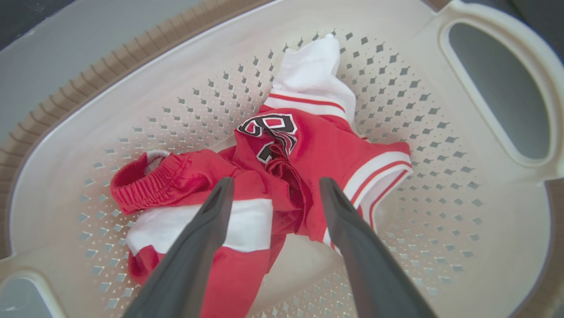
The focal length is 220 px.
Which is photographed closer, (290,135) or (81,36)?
(290,135)

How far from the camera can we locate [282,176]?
0.553 ft

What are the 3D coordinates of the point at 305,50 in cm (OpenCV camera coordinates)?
(1.9, -8.0, 16.7)

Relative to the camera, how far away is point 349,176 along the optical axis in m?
0.154

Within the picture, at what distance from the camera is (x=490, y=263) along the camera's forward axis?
0.125 m

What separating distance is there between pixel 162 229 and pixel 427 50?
20.1 cm

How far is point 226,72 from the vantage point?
6.53 inches

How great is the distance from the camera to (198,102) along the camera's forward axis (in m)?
0.180

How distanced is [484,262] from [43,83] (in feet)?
1.608

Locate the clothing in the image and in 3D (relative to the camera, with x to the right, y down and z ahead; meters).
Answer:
(326, 141), at (0.033, -0.009, 0.157)

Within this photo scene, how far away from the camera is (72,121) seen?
0.126m

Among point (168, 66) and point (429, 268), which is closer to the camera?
point (168, 66)

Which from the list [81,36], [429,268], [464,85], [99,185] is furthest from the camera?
[81,36]

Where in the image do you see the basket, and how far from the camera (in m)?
(176, 88), 0.156 m

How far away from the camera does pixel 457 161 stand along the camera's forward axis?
140 millimetres

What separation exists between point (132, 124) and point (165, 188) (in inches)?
2.28

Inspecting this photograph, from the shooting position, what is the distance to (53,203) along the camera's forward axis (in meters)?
0.145

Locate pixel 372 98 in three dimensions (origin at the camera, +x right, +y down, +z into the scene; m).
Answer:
(0.075, -0.045, 0.176)

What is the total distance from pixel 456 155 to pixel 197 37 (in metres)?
0.180
